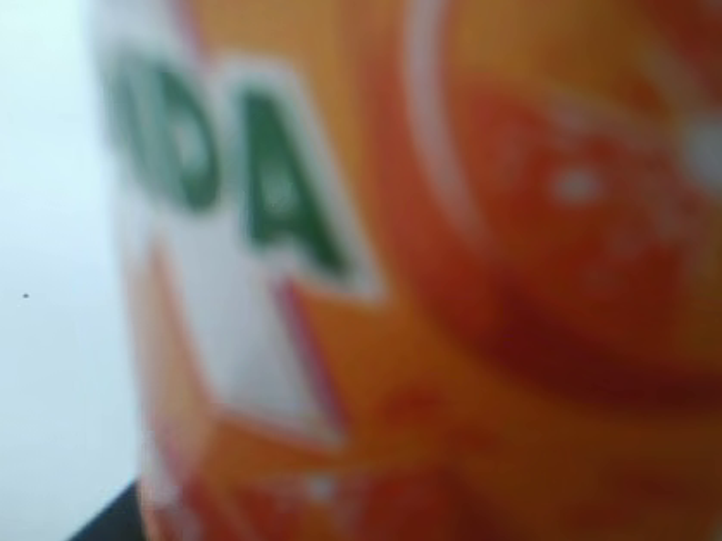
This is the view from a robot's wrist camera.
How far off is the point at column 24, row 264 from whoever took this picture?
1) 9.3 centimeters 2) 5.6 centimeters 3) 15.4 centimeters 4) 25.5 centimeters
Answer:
4
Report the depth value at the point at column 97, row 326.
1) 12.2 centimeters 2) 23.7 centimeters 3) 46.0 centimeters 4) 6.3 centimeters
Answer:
2
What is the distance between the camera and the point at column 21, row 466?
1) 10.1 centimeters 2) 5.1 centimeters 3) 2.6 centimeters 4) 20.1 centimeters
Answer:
4
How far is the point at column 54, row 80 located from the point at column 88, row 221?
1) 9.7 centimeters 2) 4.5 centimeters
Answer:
1
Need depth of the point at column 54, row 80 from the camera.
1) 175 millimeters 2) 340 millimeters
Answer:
2
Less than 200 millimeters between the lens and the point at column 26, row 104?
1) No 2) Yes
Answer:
1
